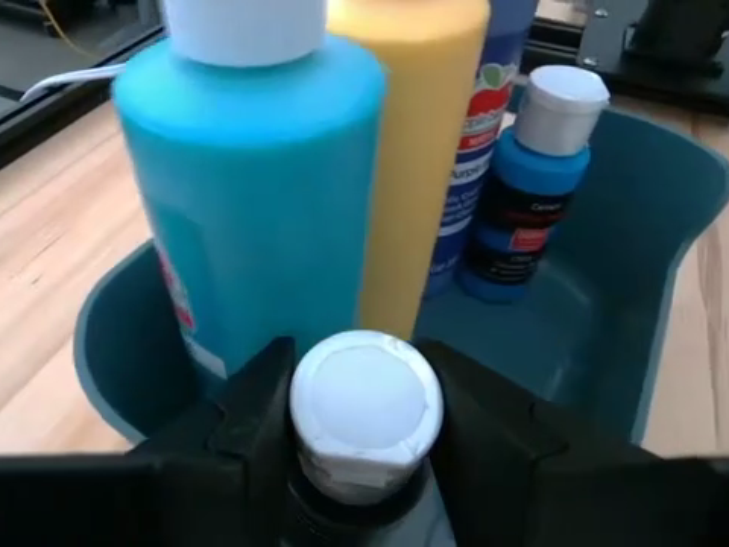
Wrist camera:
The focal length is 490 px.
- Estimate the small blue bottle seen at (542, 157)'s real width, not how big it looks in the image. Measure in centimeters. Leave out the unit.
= 3.2
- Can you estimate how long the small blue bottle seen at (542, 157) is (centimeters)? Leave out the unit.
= 10.1
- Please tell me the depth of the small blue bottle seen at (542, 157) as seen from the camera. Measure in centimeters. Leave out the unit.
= 17.9
